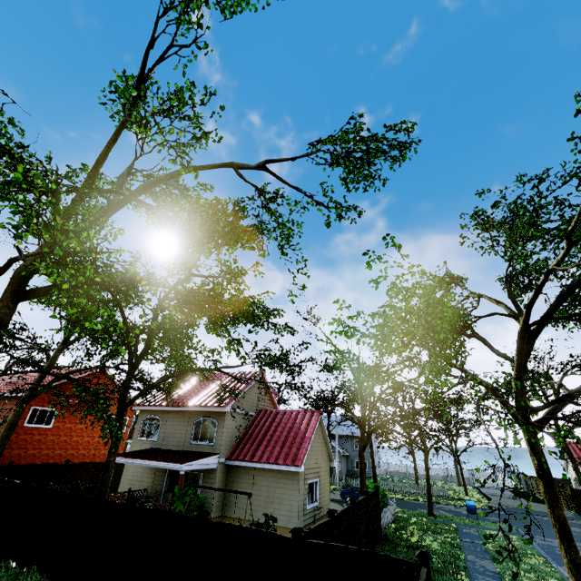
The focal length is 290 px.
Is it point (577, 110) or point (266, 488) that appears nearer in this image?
point (577, 110)

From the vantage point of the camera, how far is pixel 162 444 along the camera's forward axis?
20.3 m

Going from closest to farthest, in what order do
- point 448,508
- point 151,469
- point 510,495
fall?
point 151,469 < point 448,508 < point 510,495

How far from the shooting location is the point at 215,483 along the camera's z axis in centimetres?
1756

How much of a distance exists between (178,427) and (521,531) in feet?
84.4

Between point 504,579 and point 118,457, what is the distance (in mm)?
20126

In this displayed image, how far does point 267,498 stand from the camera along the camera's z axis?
17016 millimetres

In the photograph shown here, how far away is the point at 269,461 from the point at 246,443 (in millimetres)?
2750

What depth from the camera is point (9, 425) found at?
19.7 meters

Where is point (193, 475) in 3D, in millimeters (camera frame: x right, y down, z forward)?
(-8747, 16713, 26281)

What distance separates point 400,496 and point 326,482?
1846 centimetres

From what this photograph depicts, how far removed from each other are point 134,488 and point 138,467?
126cm

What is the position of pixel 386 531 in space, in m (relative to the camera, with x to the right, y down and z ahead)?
(5.67, 14.26, 17.19)

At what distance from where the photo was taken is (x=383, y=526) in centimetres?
1739

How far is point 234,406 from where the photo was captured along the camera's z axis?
802 inches

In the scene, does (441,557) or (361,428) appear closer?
(441,557)

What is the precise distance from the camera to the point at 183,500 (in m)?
14.3

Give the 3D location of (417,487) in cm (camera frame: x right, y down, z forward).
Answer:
(1655, 2569, 3797)

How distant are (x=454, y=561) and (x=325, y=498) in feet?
27.4

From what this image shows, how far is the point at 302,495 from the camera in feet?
55.4

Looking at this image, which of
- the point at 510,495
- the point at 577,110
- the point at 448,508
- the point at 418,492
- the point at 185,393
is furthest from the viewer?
the point at 510,495

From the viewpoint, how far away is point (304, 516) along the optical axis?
1670 cm
